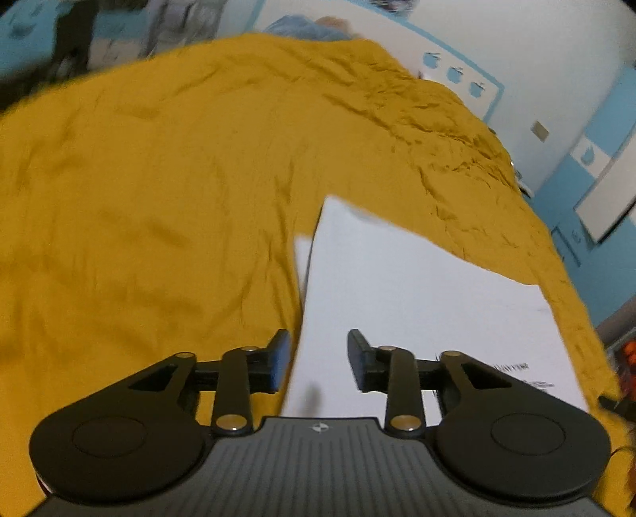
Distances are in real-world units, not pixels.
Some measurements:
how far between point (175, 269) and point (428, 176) 62.0 centimeters
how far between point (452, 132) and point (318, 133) 85.3 centimeters
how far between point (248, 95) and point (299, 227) 46.6 centimeters
